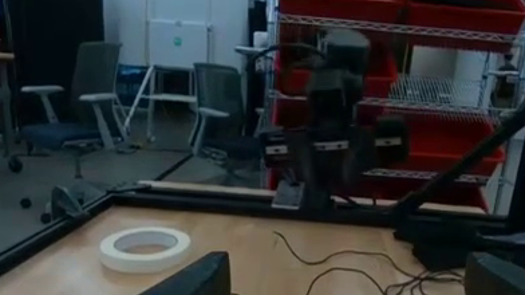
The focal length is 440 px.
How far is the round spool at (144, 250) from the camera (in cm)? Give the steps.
Actual size ≈ 10.1 cm
Edge pixels: (101, 250), (184, 250)
Apparent size = 184 - 101 = 83 px
Distance = focal length × actual size / apparent size = 440 × 10.1 / 83 = 53.5 cm
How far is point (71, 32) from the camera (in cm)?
369.7
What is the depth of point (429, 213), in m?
0.788
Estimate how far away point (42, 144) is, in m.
2.695
